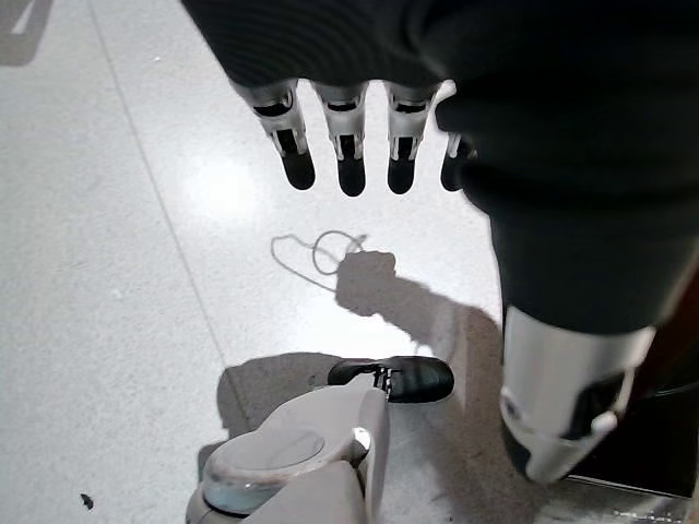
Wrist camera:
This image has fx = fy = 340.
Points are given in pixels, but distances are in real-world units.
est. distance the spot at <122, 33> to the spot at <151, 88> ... 12.8 cm
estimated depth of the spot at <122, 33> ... 61.3 cm
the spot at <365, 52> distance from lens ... 7.3 cm
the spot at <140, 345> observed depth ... 53.2 cm
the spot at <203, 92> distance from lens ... 60.0 cm
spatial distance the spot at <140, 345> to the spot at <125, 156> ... 31.9 cm
